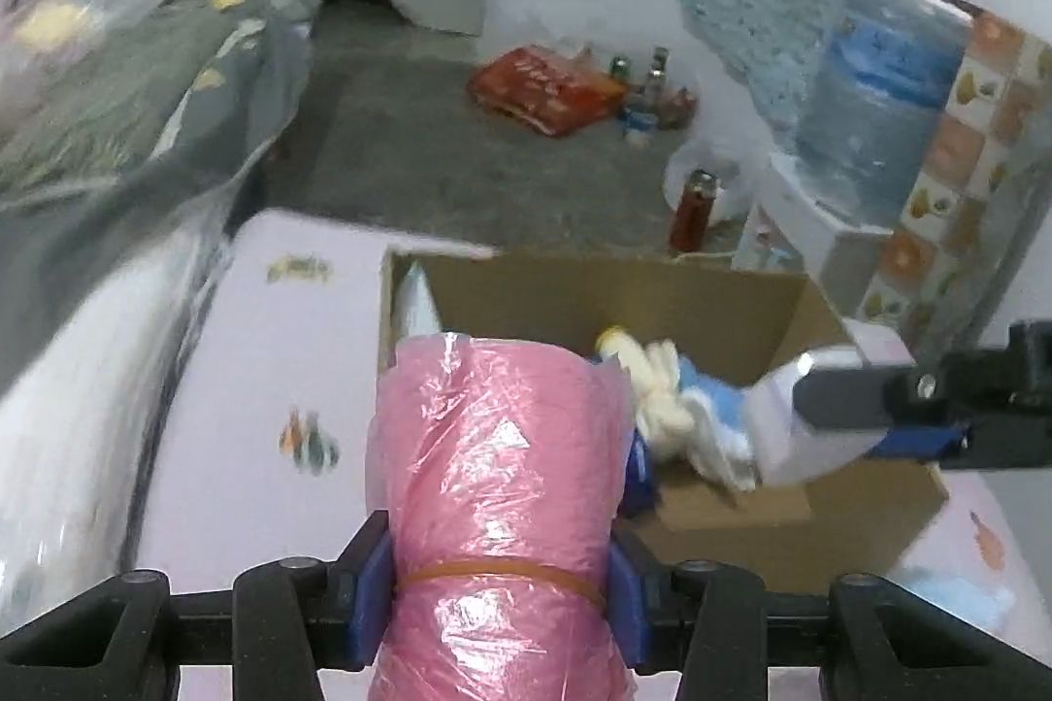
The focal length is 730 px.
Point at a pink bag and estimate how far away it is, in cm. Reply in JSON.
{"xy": [496, 447], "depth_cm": 13.6}
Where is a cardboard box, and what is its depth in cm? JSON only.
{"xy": [739, 323], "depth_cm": 50.3}
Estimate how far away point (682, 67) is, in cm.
214.5
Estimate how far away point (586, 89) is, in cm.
204.1
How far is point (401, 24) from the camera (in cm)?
267.1
